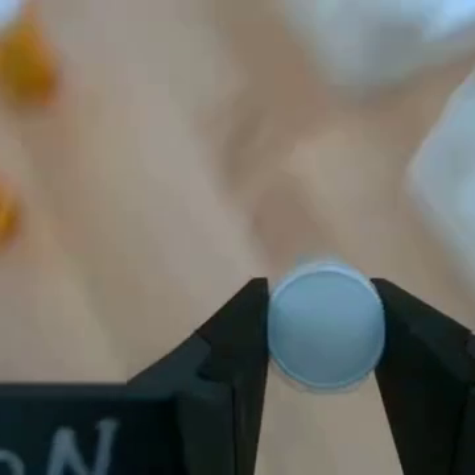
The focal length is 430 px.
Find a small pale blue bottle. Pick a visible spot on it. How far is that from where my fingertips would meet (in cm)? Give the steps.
Where the fingertips would meet: pixel (316, 311), depth ~ 10.9 cm
Small pale blue bottle: pixel (323, 329), depth ~ 8.8 cm
Forward = object depth - fingertip depth = 8.8 - 10.9 = -2.1 cm
Right of the fingertips ~ 0.0 cm
Down from the fingertips ~ 0.0 cm
Distance = sqrt(forward**2 + right**2 + down**2) = sqrt((-2.1)**2 + 0.0**2 + 0.0**2) = 2.1 cm
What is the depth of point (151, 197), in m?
0.25
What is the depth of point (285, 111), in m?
0.29
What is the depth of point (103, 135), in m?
0.26
